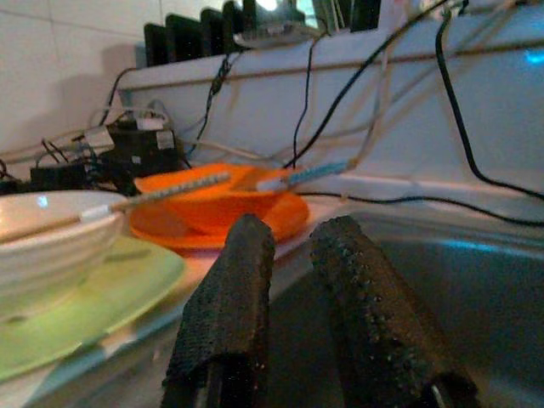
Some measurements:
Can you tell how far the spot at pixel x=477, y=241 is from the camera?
34.7 centimeters.

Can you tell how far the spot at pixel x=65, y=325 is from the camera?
21.5 centimeters.

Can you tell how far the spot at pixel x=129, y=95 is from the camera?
77.4 centimeters.

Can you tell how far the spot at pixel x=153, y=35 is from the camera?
74.9 centimeters.

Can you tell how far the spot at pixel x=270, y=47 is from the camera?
50.8 centimeters.

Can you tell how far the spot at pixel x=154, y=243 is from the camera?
32.0 centimeters.

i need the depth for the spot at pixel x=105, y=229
21.8 centimeters.

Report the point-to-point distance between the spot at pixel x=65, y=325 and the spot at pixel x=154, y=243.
11.4 centimeters.

